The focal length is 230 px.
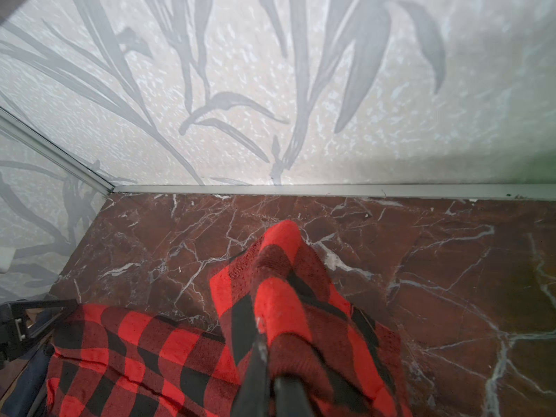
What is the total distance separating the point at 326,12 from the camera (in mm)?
224

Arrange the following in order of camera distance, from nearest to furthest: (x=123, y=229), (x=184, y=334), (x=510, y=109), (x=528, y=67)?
1. (x=528, y=67)
2. (x=510, y=109)
3. (x=184, y=334)
4. (x=123, y=229)

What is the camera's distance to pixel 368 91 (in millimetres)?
275

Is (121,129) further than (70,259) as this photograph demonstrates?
No

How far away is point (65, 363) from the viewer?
0.383m

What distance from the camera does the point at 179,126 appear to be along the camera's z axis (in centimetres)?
41.4

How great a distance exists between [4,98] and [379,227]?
0.781 metres

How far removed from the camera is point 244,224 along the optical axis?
42.7 centimetres

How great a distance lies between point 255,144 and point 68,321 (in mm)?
399

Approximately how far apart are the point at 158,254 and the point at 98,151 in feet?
1.042

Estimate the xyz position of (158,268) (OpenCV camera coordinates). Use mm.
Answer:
(-237, 110, 455)

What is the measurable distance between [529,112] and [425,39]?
0.133 meters

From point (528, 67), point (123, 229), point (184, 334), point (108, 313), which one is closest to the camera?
point (528, 67)

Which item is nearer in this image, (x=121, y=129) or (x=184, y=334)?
(x=184, y=334)

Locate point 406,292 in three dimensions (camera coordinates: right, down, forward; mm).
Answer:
(150, 93, 284)

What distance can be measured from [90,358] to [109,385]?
2.26 inches

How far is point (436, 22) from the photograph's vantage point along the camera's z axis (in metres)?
0.210

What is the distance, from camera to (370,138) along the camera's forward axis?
1.073 feet

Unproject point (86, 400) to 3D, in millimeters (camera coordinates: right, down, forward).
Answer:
(-295, 277, 348)

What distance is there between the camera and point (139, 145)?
1.635 feet

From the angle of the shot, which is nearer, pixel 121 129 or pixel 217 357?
pixel 217 357

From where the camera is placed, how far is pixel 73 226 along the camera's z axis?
0.665 meters

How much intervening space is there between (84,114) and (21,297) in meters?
0.488
